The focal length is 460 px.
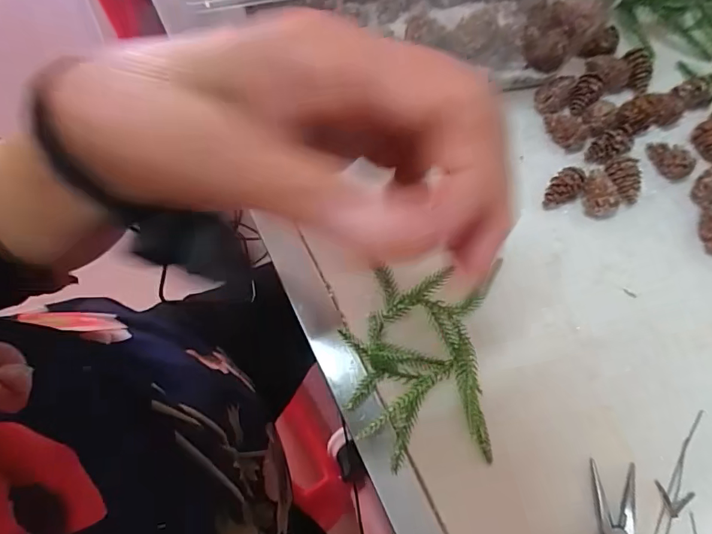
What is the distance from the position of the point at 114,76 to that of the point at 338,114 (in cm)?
8.2

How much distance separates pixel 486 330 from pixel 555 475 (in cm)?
10.2

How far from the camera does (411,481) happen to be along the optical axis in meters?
0.301

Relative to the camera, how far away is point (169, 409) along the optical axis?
0.297 m

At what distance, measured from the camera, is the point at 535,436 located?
0.307 meters

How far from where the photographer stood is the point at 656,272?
0.337m

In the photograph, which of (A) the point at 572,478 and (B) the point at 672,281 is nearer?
(A) the point at 572,478

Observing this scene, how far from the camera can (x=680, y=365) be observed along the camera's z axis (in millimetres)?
317

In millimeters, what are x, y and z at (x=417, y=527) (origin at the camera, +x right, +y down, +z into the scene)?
(39, 166, 292)

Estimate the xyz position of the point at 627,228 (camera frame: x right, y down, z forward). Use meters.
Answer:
(0.205, -0.029, 0.346)

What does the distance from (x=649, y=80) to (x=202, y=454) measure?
0.435m

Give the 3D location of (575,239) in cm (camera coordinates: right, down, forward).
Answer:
(16.4, -2.1, 34.4)

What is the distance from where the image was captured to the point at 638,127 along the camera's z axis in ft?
1.150

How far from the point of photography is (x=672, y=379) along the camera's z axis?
31.5 cm

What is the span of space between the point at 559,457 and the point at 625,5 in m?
0.356

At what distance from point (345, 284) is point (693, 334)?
316 mm

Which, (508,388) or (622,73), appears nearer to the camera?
(508,388)

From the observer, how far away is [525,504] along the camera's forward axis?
0.965 ft

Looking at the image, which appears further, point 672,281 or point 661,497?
point 672,281

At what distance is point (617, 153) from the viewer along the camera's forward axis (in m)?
0.345

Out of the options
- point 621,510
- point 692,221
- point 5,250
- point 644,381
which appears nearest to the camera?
point 5,250

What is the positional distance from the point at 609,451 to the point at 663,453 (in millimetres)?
35

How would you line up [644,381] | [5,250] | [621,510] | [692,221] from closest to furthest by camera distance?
[5,250], [621,510], [644,381], [692,221]
